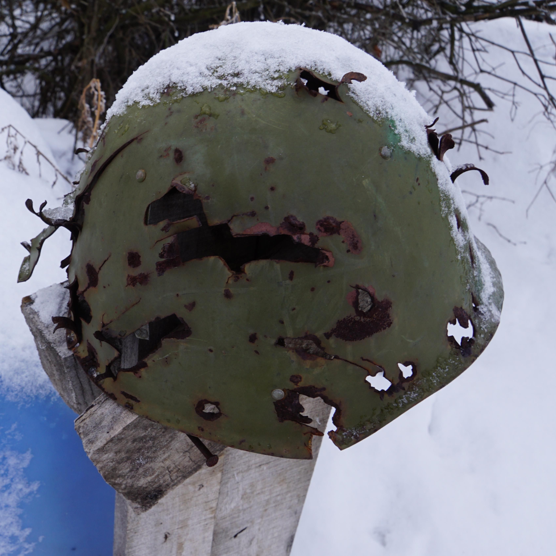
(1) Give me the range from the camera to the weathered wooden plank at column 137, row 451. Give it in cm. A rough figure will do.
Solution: Estimated at 56 centimetres.
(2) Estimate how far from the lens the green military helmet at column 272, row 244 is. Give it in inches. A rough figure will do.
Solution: Approximately 20 inches.
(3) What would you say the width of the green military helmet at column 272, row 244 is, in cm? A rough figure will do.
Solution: It's about 26 centimetres across.
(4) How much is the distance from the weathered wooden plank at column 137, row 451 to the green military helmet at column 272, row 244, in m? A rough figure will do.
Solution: About 0.17 metres, straight-line.
